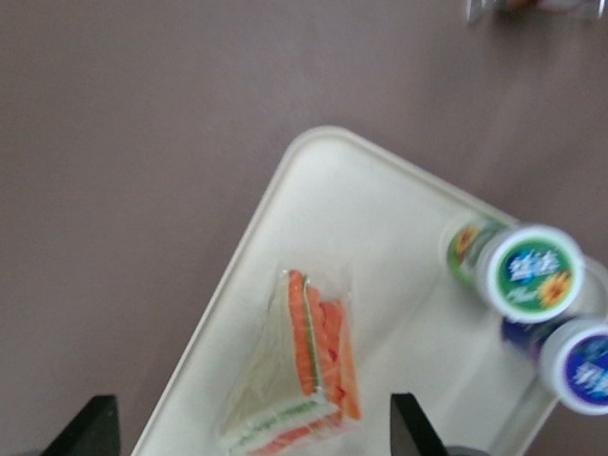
**How far away does the tray @ (246, 262) sit from the point where this was shot? Round it. Tell me briefly.**
It's roughly 14 inches from the lens.

**Which is nearer in depth, the sandwich @ (302, 372) or point (107, 18)? Tell me briefly.**
The sandwich @ (302, 372).

**What's the depth of point (411, 186) in this frame? Round it. Tell me briefly.**
Roughly 14 inches from the viewpoint.

**Point (446, 11) is how far from the camera? Round it. Tell me briefly.**
I'd estimate 13 inches.

**For the log: distance between the sandwich @ (302, 372) and the tray @ (246, 262)? Round it. Tell me briefly.**
Around 5 inches.

**Depth to point (560, 189), please. Round it. Tell me briefly.**
Estimated at 14 inches.

